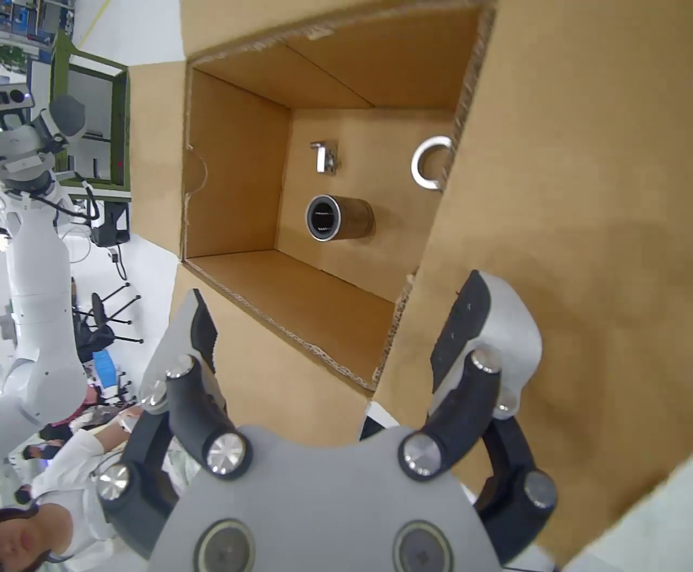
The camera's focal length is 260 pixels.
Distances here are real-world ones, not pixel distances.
How far do you reckon point [107, 251] is from point [409, 269]?
367.8 cm.
How much farther from the camera is point [107, 251] than point [345, 66]?
262.3 cm.
What's the depth of point [378, 245] in this frame?
32.8 cm.
the depth at point [409, 269]?
30.7 cm.
How much distance separates the camera from point [178, 403]?
6.8 cm.
I want the one farther from the camera, point [311, 372] or point [332, 82].
Point [332, 82].
